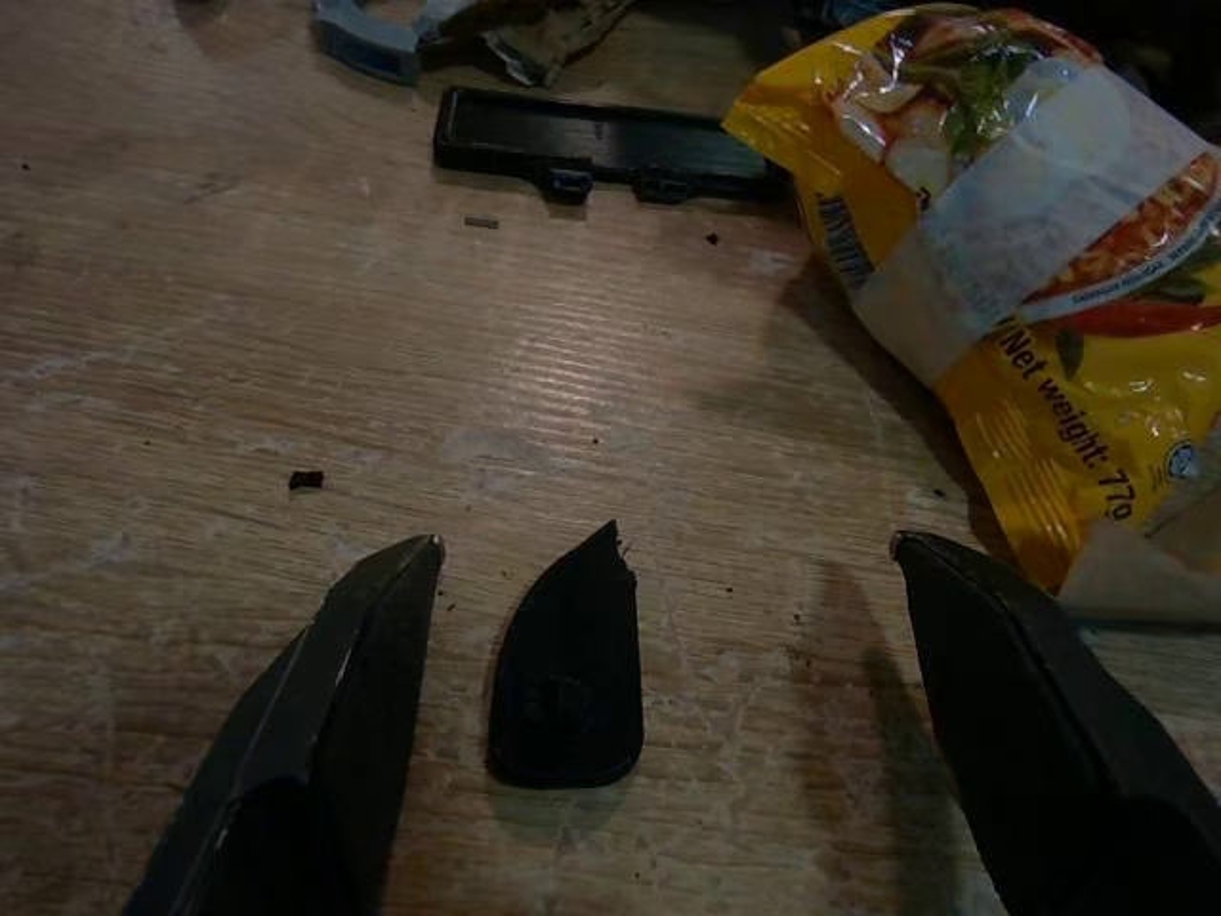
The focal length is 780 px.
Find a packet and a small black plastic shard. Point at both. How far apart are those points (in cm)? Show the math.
Packet: pixel (1031, 287), depth ≈ 12.7 cm
Small black plastic shard: pixel (567, 661), depth ≈ 10.8 cm
Offset across the image ≈ 9.3 cm
Depth offset = 12.7 − 10.8 = 1.9 cm
Total distance = √(offset across the image² + depth offset²) = √(9.3² + 1.9²) = 9.5 cm
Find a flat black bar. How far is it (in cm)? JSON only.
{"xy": [601, 142], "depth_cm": 18.9}
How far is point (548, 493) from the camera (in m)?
0.130
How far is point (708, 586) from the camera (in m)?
0.122
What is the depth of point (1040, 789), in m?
0.073
